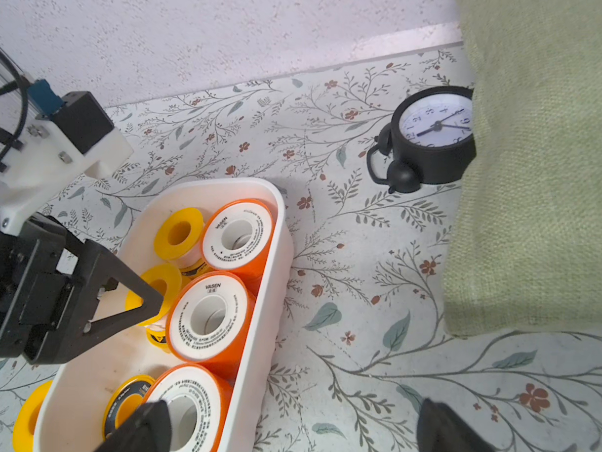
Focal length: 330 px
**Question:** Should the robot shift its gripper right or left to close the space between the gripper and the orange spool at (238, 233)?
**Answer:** left

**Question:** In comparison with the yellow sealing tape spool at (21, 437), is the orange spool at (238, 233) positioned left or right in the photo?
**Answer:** right

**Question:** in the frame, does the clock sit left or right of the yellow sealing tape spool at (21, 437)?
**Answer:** right

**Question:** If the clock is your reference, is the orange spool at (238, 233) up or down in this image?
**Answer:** down

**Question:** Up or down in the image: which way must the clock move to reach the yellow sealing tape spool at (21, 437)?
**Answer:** down

